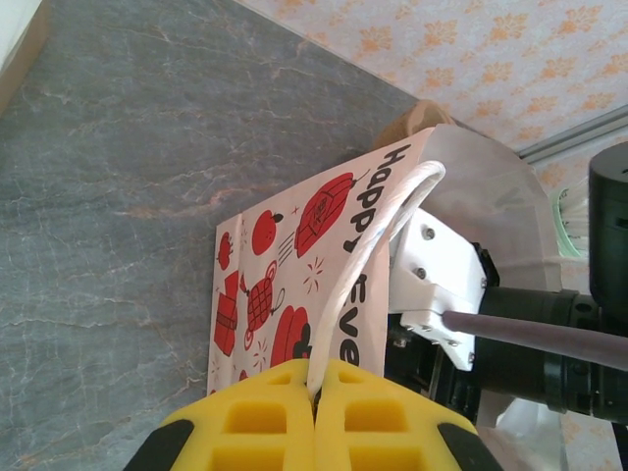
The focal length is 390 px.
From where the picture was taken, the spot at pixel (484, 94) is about 0.692 m away.
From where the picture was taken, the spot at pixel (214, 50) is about 0.458 m away.
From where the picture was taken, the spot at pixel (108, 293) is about 0.334 m away.
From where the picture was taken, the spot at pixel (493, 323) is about 0.131 m away.
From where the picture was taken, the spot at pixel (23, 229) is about 0.311 m away.
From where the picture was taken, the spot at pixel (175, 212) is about 0.384 m away.
